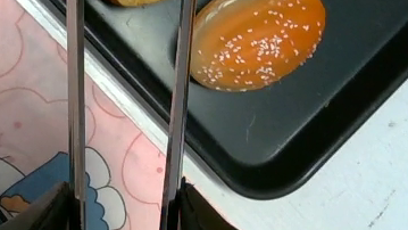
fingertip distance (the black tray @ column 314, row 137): 17.7 centimeters
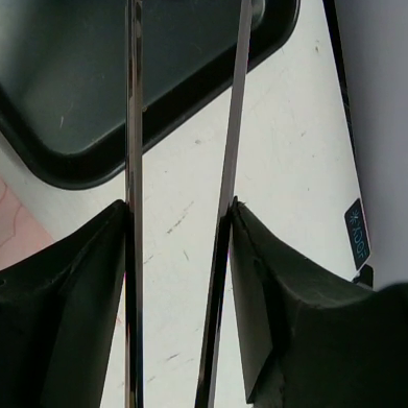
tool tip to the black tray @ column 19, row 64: 13.8 centimeters
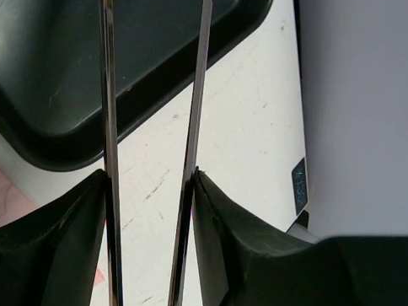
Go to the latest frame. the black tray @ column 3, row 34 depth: 17.3 centimeters
